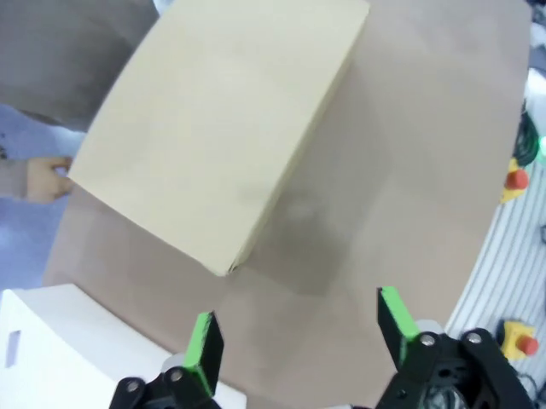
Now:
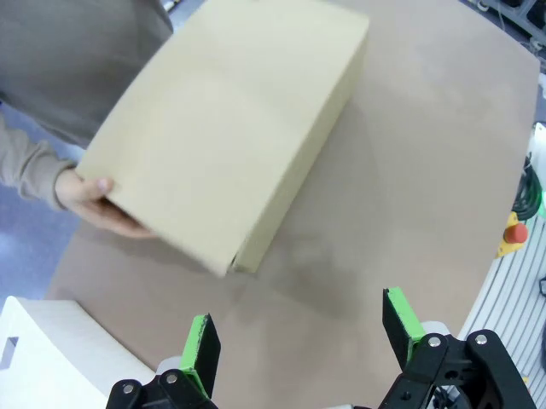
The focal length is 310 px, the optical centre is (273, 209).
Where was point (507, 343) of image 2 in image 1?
[511, 293]
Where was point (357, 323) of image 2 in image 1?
[364, 277]
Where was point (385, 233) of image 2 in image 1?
[385, 182]
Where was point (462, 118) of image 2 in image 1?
[456, 62]
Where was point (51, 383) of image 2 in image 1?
[59, 372]
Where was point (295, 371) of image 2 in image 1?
[304, 332]
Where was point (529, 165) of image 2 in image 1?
[525, 111]
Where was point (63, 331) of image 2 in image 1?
[64, 318]
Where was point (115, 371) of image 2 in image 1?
[121, 351]
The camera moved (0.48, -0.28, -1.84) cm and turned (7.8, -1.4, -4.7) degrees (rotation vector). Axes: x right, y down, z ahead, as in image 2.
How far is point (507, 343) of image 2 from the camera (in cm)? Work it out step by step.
Match in image 1: (511, 293)
Lens distortion: too large to triangulate
Estimated depth: about 49.1 cm
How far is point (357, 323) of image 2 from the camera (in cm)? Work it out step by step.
Match in image 1: (364, 277)
Lens distortion: too large to triangulate
Estimated depth: about 39.6 cm
